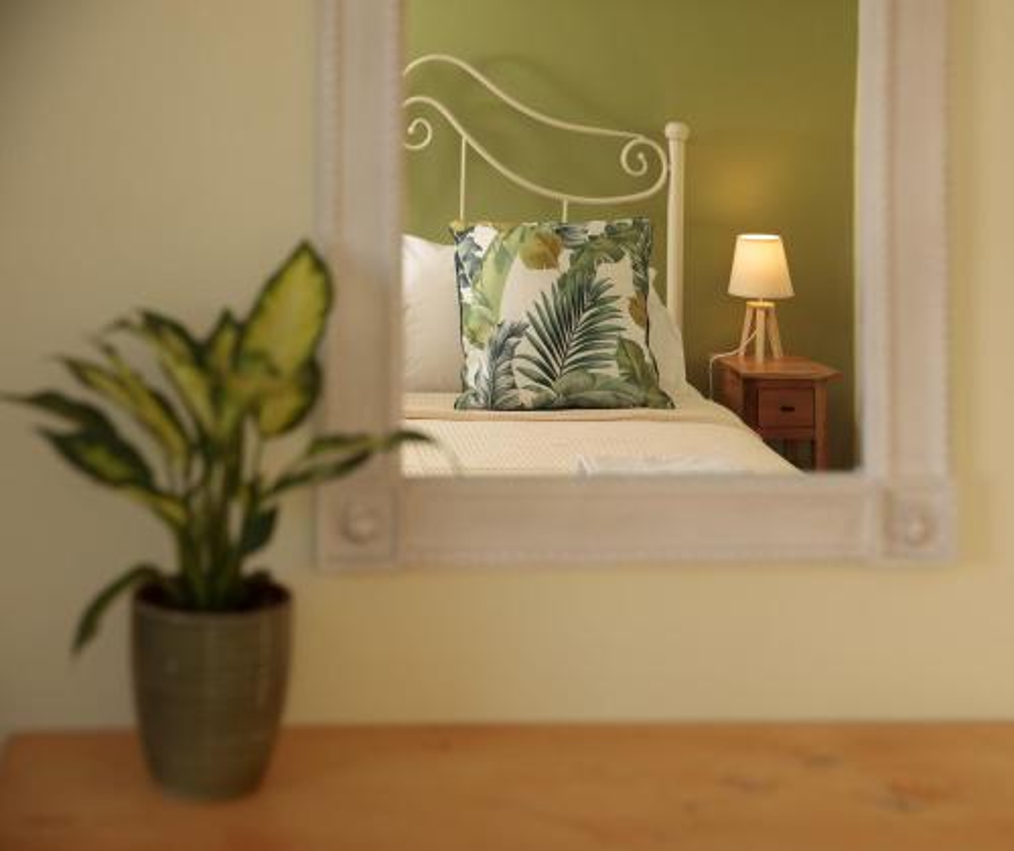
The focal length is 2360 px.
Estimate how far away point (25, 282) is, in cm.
201.3
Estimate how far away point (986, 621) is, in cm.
209.1
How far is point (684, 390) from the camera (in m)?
2.343
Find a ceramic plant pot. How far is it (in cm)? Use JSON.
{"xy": [209, 693], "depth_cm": 185.2}
